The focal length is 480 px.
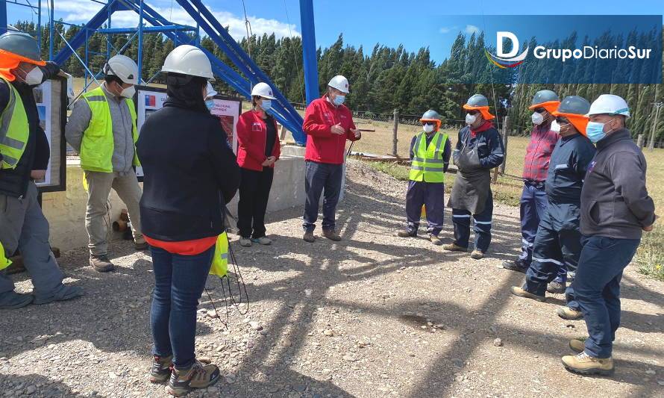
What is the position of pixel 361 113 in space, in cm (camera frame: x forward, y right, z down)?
(5481, 337, -971)

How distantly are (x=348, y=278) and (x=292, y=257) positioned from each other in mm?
893

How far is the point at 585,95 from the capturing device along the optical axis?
54.3 meters

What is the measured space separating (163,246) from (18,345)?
161 cm

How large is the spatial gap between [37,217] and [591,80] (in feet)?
215

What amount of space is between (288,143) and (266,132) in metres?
5.21

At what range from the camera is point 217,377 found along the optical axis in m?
2.93

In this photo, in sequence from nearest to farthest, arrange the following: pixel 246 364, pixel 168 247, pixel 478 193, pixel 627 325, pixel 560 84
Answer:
pixel 168 247
pixel 246 364
pixel 627 325
pixel 478 193
pixel 560 84

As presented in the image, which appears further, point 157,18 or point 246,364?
point 157,18

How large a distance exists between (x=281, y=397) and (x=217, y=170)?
4.62ft

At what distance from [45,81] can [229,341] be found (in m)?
3.04

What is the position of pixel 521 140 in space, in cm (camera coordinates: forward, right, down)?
(3956, 1559, -486)

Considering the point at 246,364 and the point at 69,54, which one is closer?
the point at 246,364

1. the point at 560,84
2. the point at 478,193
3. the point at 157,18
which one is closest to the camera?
the point at 478,193

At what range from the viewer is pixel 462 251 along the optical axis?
6508 mm

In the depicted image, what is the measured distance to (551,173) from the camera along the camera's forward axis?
4594 mm

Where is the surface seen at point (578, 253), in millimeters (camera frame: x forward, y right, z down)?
(4441, 2282, 504)

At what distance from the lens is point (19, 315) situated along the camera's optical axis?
3664 mm

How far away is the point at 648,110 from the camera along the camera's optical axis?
173 feet

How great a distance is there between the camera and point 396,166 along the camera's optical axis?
567 inches

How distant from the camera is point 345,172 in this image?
9781 mm

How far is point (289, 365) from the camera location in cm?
323

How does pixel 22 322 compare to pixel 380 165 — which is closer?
pixel 22 322
